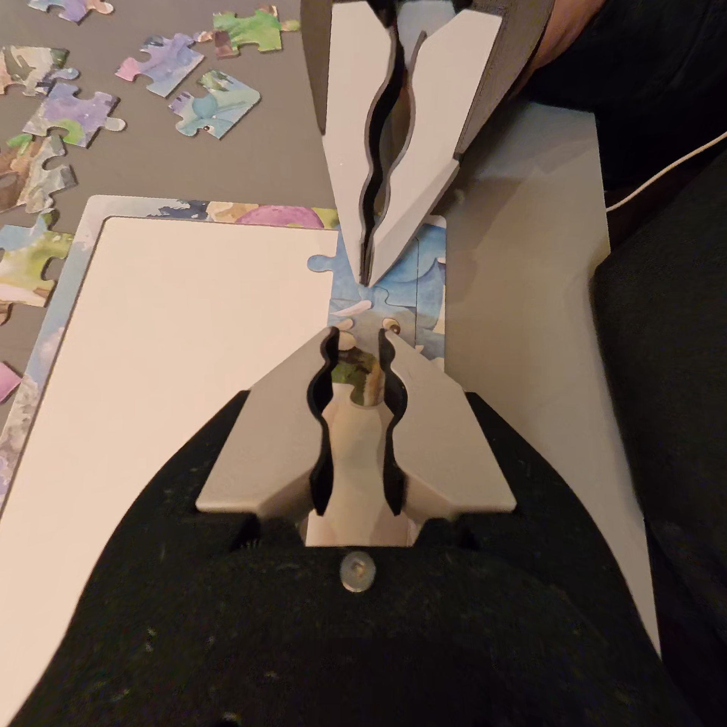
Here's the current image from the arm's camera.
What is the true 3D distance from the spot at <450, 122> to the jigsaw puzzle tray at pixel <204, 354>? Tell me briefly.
Somewhere around 152 mm.

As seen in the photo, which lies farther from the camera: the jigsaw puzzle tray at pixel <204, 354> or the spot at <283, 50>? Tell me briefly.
The spot at <283, 50> is further.

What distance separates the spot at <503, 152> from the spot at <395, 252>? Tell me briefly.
Roughly 120 mm in a straight line.

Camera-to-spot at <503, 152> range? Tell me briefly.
The camera is 193 mm from the spot at <503, 152>.

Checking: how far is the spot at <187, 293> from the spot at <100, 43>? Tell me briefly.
The distance is about 220 mm.

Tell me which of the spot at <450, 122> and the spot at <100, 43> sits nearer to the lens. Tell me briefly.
The spot at <450, 122>.

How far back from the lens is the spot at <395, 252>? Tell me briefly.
The depth is 144 mm.

